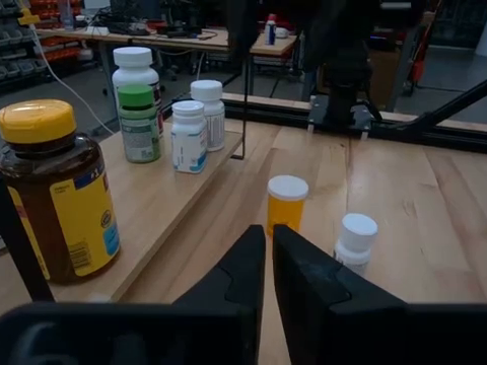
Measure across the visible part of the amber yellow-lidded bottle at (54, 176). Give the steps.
Actual span ≈ 14.0 cm
Edge pixels: (19, 103), (100, 270)
Span in pixels = √((100 − 19)² + (270 − 103)²) = 186 px
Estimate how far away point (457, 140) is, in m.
0.627
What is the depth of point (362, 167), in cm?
55.8
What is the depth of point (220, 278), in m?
0.068
